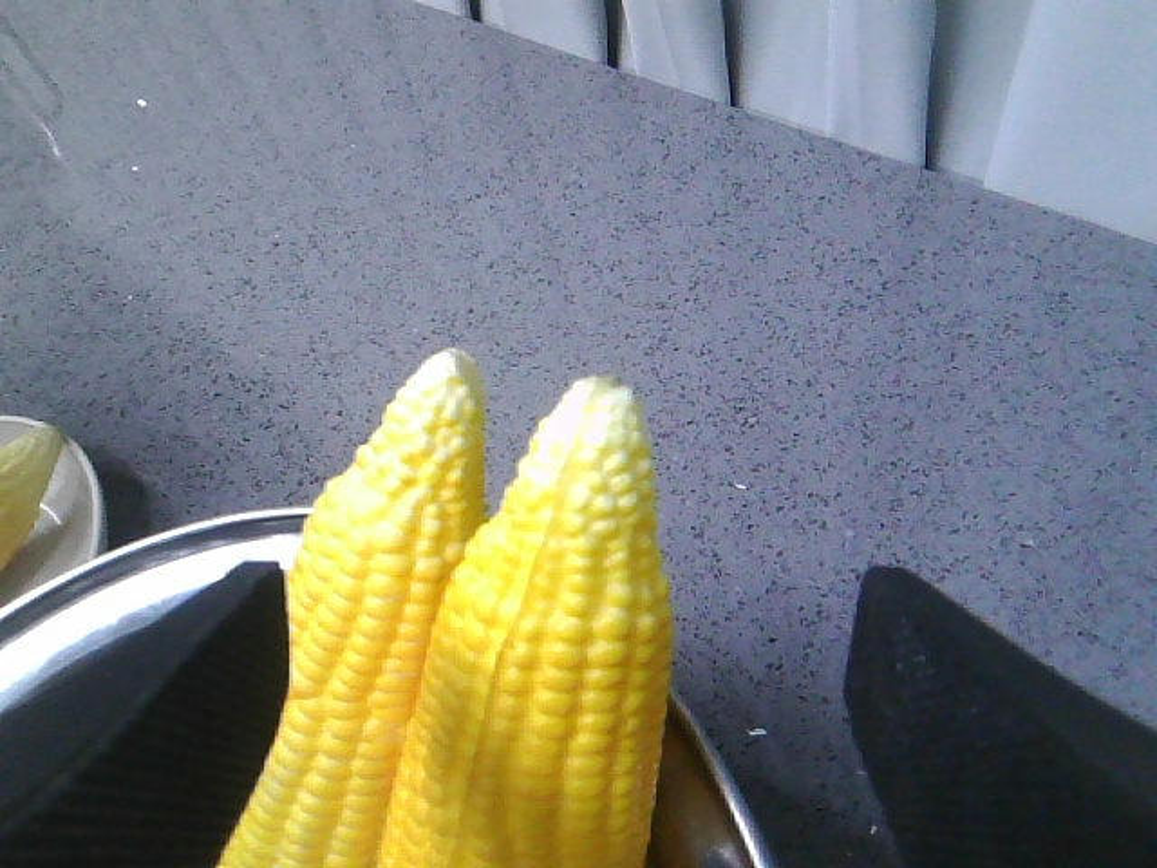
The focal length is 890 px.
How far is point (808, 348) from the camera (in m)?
0.392
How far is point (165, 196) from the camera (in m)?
0.565
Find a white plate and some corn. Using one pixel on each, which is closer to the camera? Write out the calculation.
White plate: pixel (65, 537), depth ~ 39.8 cm
Corn: pixel (528, 767), depth ~ 14.2 cm
Compare the depths: 14.2 < 39.8
Closer: corn
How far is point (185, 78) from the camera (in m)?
0.653
